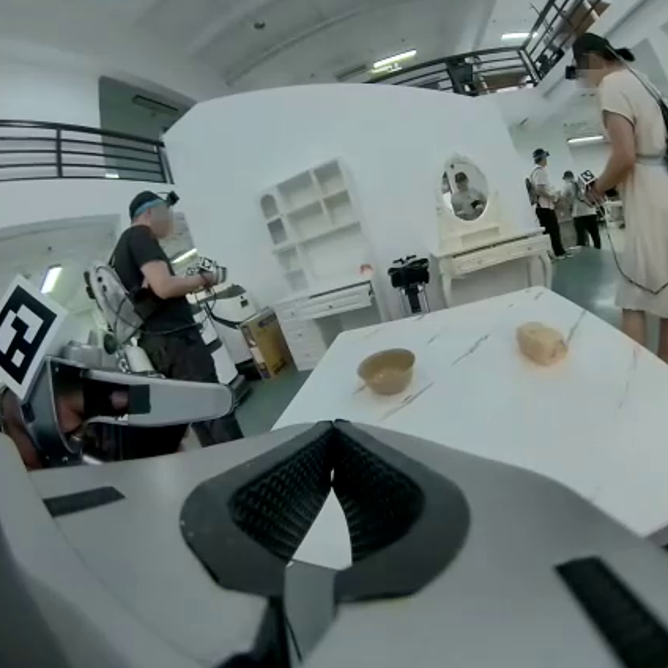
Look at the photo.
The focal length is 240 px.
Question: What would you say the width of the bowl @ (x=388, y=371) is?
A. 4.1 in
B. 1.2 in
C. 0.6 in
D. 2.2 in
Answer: A. 4.1 in

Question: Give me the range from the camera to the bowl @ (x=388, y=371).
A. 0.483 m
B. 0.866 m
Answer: A. 0.483 m

